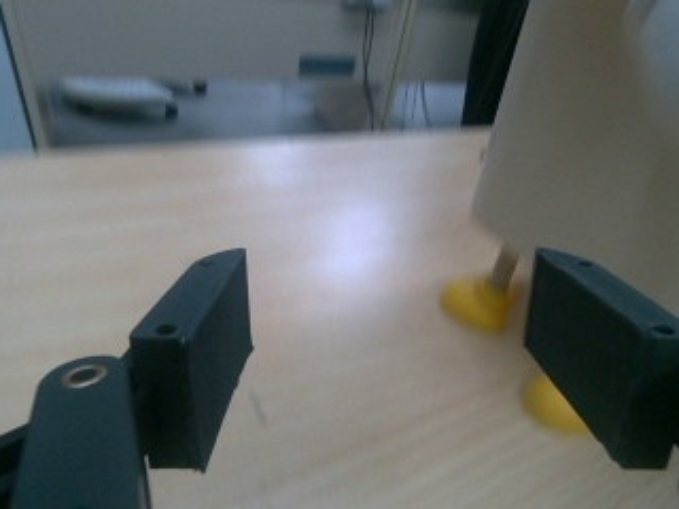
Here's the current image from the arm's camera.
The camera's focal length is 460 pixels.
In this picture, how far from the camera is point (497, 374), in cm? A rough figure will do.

about 27 centimetres

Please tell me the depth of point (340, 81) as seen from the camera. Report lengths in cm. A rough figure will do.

about 162 centimetres

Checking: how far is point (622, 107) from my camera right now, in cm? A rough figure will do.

about 18 centimetres

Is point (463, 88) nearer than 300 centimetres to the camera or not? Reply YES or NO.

YES

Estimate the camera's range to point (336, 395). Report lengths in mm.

about 242 millimetres

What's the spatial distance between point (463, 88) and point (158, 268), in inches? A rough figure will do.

about 72 inches

